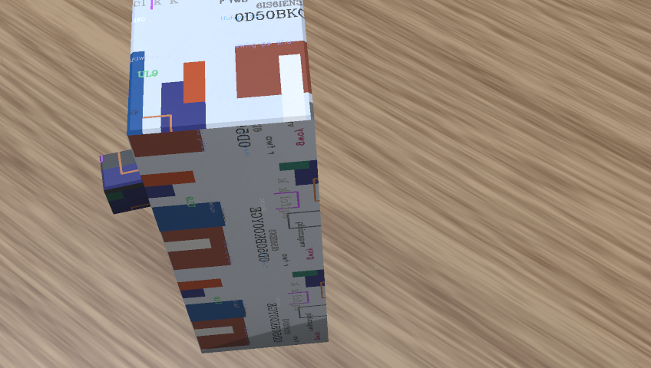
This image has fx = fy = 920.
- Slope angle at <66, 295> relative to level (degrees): 0
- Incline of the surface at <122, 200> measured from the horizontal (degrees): 90
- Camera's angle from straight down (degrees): 34
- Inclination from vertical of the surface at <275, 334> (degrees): 0
